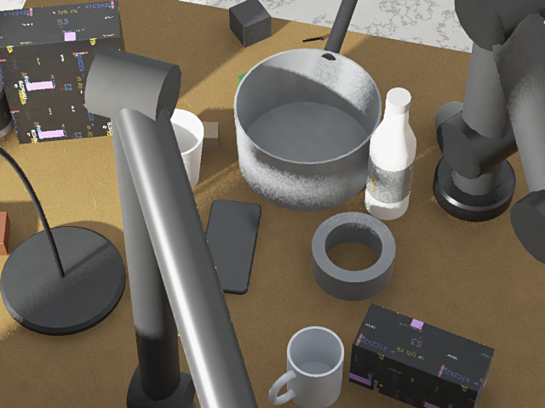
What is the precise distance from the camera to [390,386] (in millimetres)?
1629

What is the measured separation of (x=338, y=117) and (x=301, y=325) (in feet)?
1.13

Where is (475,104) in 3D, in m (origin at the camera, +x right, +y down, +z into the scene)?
(0.254, -0.125, 1.639)

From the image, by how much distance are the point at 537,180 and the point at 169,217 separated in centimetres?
54.3

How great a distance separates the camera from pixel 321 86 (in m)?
1.89

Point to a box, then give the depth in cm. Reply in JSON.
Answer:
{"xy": [417, 361], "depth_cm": 157.0}

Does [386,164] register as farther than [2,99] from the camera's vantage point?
No

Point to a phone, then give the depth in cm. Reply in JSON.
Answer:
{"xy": [233, 242], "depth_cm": 177.6}

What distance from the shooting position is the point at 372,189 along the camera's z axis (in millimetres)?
1765

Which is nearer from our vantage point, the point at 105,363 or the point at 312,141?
the point at 105,363

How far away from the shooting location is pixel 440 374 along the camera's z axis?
1.56m

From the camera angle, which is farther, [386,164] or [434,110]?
[434,110]

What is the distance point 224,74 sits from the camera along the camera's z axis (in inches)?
76.95

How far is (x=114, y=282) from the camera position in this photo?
1.73 meters

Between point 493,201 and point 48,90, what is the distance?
623 millimetres

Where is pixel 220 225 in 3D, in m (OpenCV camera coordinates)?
(-0.070, 0.030, 1.792)

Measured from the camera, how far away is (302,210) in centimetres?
181.3

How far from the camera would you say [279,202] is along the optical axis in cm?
181.0

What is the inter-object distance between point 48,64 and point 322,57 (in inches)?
14.89
